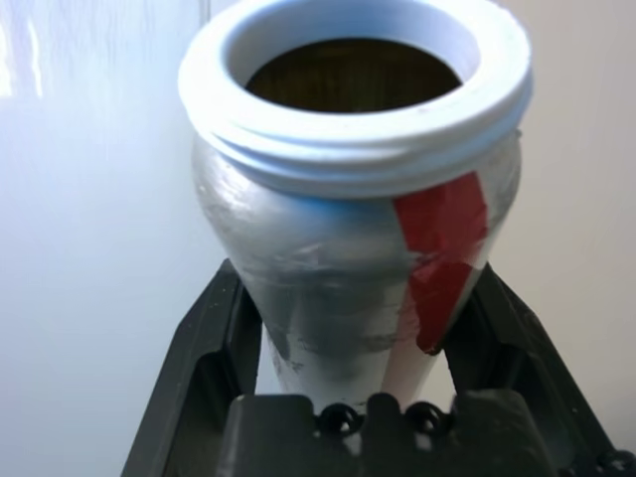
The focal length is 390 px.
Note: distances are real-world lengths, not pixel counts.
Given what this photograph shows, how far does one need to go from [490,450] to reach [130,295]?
29.1cm

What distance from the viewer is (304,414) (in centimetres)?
6.1

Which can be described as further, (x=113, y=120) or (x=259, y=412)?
(x=113, y=120)

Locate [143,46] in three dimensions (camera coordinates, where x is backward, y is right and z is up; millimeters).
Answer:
(-248, -111, 124)

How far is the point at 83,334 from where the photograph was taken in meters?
0.305

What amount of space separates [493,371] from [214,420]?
5.9 cm

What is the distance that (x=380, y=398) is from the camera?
0.063 m

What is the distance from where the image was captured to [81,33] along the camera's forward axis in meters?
0.248

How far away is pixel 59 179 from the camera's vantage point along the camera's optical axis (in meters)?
0.275

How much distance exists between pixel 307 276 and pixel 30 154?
29.6 centimetres

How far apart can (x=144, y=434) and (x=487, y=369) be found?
0.218 ft

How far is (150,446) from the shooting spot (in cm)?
6.3

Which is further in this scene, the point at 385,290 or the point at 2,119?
the point at 2,119

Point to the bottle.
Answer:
[358, 200]

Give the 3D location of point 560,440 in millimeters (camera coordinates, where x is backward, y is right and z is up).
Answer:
(-65, 40, -33)

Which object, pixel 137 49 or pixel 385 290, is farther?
pixel 137 49

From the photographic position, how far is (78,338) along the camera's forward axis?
30.6cm

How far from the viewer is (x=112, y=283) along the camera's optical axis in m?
0.292
